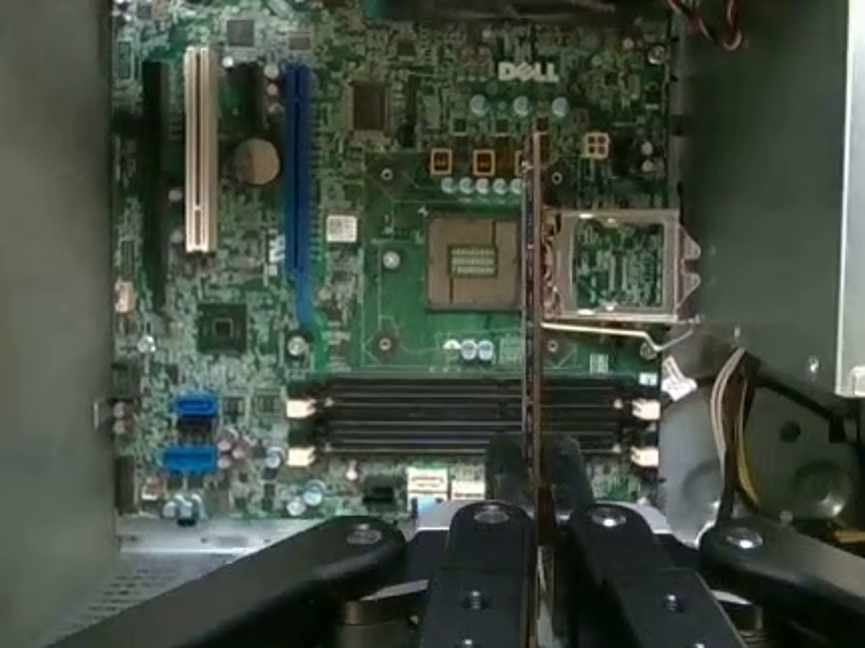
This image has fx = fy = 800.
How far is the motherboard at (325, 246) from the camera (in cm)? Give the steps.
Physical size ~ 24.5 cm
Edges: (115, 244), (679, 250)
Apparent size = sqrt((679 - 115)**2 + (250 - 244)**2) = 564 px
Distance = focal length * physical size / apparent size = 800 * 24.5 / 564 = 34.8 cm
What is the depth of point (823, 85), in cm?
22.6
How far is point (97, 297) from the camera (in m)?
0.339
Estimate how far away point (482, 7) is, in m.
0.285
